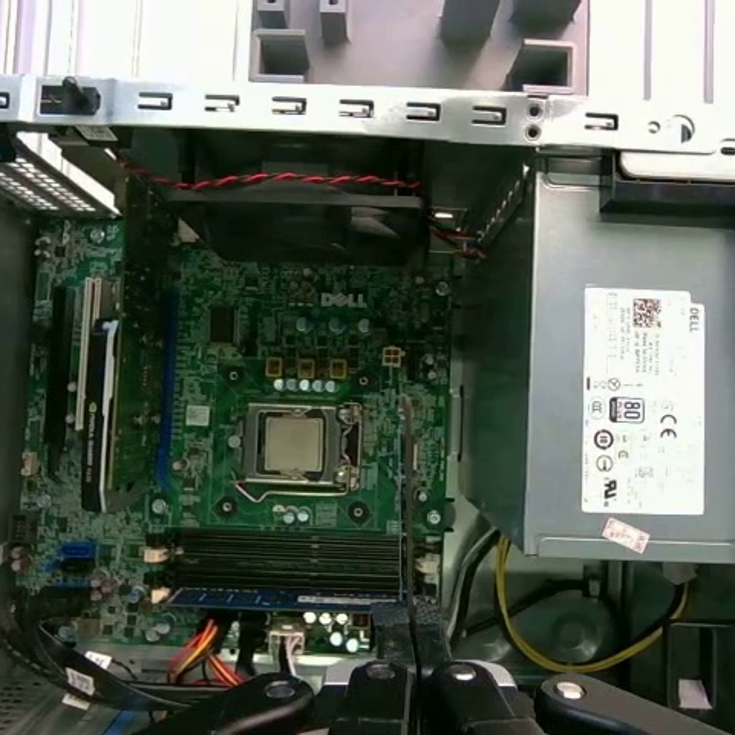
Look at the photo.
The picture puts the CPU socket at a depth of 14 in.
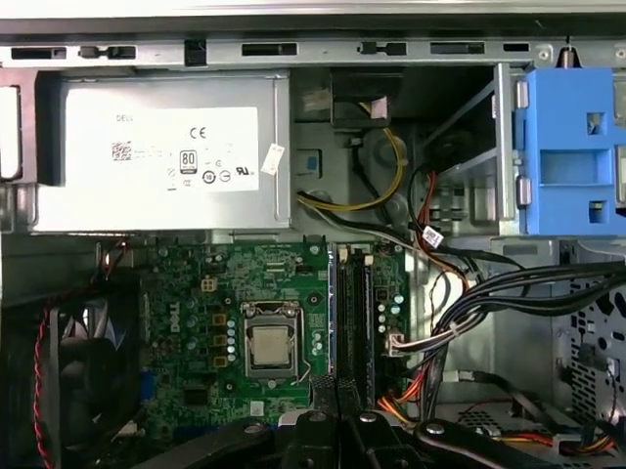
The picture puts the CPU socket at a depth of 13 in.
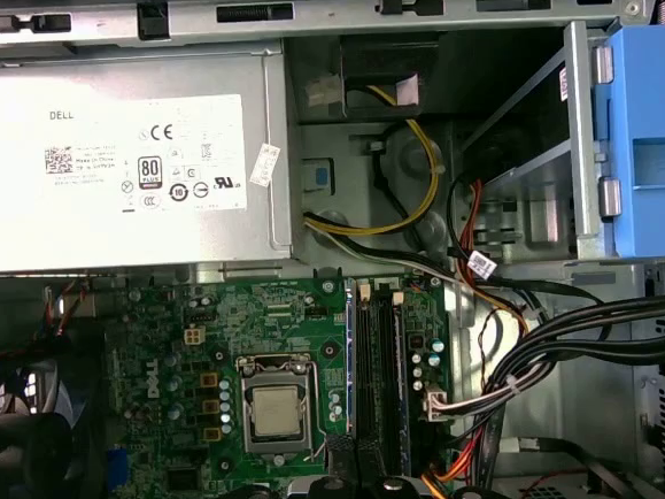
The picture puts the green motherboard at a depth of 12 in.
